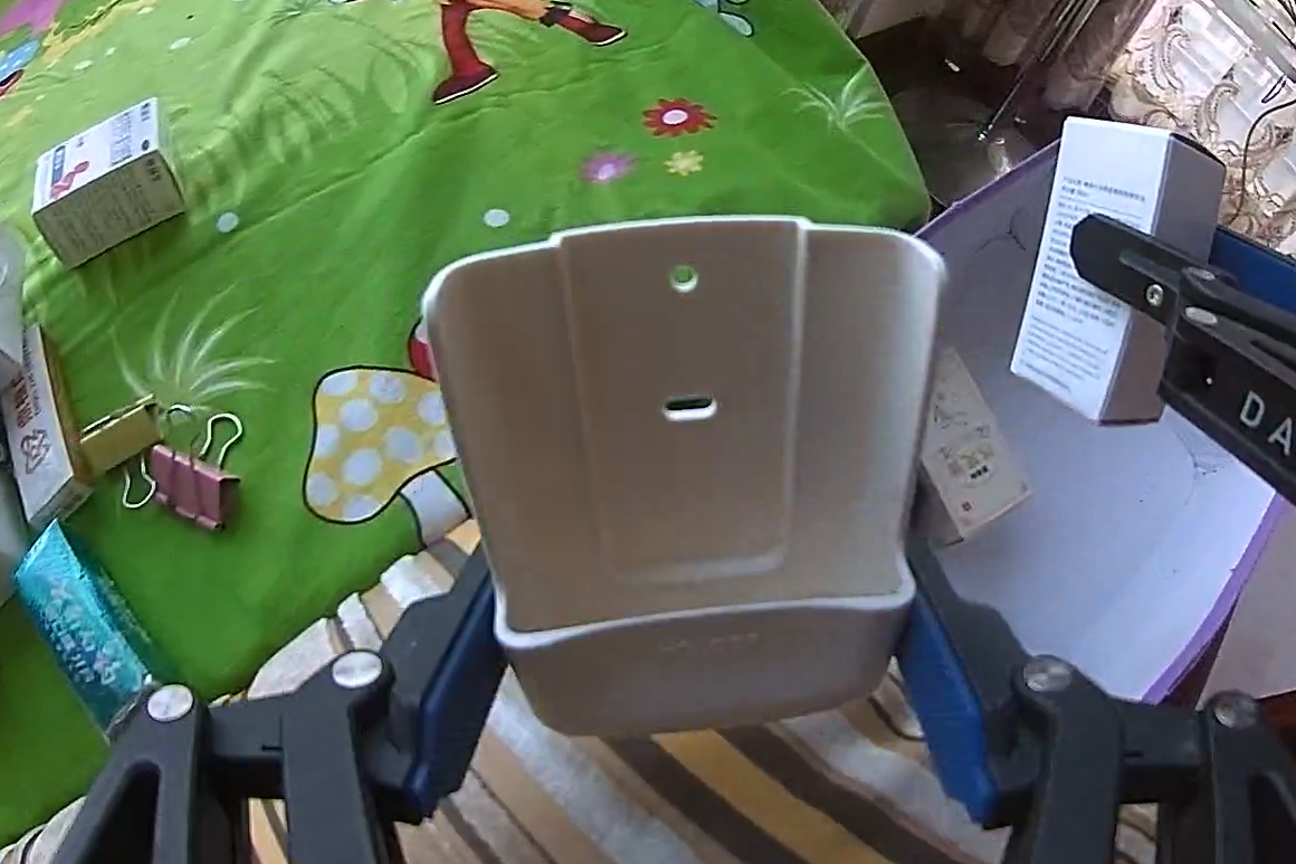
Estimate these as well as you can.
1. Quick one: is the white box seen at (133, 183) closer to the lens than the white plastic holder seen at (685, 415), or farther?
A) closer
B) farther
B
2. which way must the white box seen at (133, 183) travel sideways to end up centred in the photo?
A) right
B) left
A
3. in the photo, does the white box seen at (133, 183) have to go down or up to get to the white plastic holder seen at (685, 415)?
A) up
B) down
B
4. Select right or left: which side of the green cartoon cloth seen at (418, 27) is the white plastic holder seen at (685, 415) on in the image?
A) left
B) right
B
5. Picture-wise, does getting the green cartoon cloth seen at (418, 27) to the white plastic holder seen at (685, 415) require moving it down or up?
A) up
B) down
B
